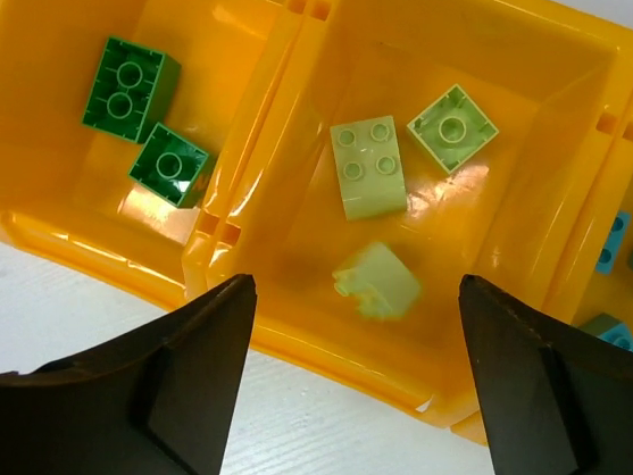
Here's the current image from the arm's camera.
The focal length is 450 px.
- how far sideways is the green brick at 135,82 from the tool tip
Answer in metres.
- For the green brick at 135,82: 0.113 m left.
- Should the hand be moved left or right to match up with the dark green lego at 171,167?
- Left for the dark green lego at 171,167.
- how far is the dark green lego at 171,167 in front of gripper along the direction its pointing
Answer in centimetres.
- The dark green lego at 171,167: 8.5 cm.
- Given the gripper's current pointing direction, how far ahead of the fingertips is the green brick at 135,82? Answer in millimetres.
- I'd say 120 mm.
